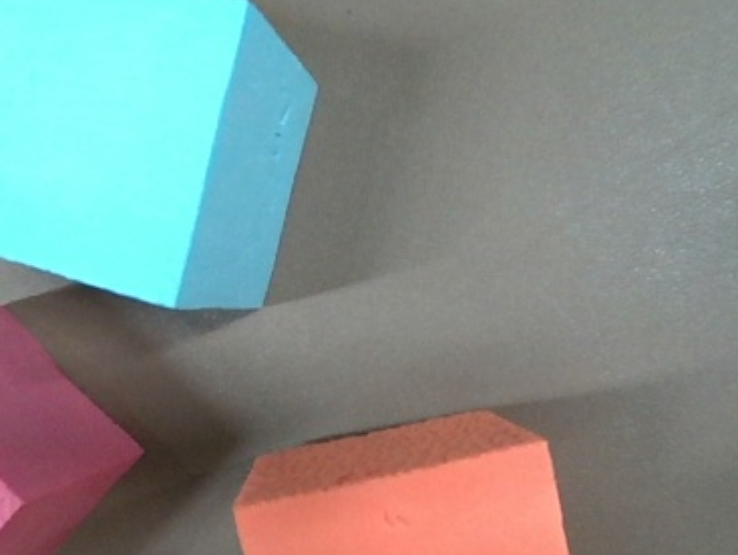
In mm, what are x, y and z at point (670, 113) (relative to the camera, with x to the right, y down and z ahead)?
(75, -40, 195)

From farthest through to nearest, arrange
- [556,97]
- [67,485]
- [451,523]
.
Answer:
1. [556,97]
2. [67,485]
3. [451,523]

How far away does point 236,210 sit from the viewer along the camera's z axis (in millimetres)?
178

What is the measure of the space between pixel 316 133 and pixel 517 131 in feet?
0.172

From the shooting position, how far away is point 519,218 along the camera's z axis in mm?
201

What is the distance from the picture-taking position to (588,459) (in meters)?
0.195

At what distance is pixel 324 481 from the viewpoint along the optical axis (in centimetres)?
15.0

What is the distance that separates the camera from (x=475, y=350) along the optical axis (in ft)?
0.659

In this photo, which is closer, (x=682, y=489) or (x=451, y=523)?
(x=451, y=523)

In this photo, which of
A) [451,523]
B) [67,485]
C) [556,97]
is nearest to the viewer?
[451,523]

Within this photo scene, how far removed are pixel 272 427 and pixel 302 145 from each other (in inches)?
2.98

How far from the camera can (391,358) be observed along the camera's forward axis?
0.204 m

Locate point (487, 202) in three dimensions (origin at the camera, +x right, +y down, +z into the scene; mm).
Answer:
(30, -19, 202)

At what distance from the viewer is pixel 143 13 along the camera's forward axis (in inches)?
6.28

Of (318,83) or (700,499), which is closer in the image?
(700,499)

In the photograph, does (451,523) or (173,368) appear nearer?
(451,523)

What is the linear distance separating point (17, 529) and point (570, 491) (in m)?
0.132

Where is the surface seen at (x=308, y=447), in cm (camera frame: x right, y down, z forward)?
(-1.6, 4.4, 20.0)

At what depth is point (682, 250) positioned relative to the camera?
7.62 inches

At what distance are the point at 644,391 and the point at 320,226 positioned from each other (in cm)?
9.4

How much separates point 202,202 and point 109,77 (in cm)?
3.1

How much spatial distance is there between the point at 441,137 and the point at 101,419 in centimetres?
11.9

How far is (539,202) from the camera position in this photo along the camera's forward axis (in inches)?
7.87
